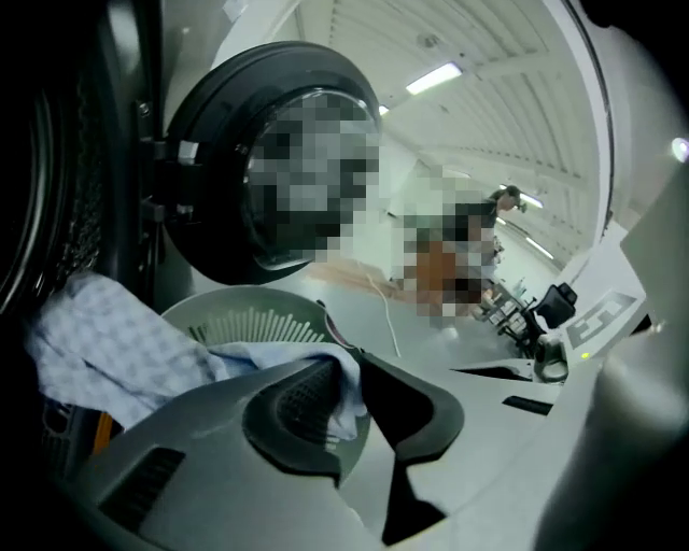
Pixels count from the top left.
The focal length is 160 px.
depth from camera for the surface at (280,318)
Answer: 32.7 centimeters
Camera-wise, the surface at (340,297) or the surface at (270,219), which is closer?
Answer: the surface at (270,219)
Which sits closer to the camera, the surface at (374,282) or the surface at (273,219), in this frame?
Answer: the surface at (273,219)
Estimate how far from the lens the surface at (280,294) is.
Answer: 29.0 centimeters
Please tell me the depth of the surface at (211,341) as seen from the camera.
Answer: 26.6 centimeters
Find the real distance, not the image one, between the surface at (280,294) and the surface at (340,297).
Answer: 51.4 centimeters
